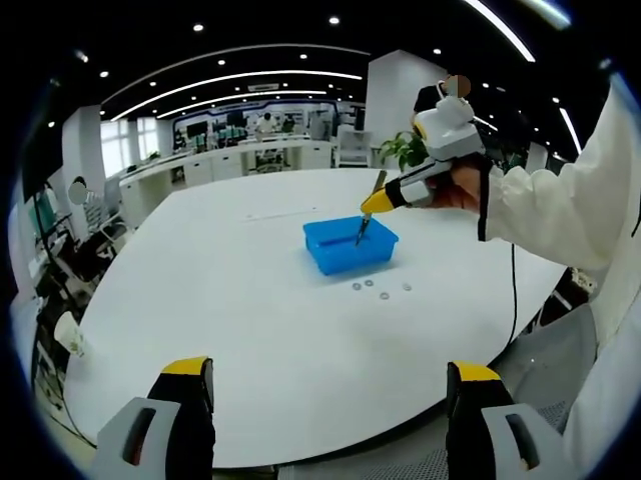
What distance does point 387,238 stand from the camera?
0.444m

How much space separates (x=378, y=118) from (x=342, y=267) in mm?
3417

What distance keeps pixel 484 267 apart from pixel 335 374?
438 mm

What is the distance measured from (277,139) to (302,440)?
14.685 feet

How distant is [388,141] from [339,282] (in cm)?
66.9

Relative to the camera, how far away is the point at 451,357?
250 mm

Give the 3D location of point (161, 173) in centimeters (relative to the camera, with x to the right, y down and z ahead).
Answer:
(-270.4, -135.9, 233.3)

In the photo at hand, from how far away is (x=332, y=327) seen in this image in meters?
0.297

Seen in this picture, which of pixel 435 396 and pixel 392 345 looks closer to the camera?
pixel 435 396

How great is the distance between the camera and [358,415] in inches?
7.55

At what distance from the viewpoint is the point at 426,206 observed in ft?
0.833

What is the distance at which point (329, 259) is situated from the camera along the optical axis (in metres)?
0.371

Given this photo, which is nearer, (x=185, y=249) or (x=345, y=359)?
(x=345, y=359)

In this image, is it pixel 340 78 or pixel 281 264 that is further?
pixel 340 78

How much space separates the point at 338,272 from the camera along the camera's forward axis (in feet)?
1.302

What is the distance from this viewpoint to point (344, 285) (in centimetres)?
37.1

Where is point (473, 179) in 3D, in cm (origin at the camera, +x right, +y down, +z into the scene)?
(16.6, -9.4, 19.8)
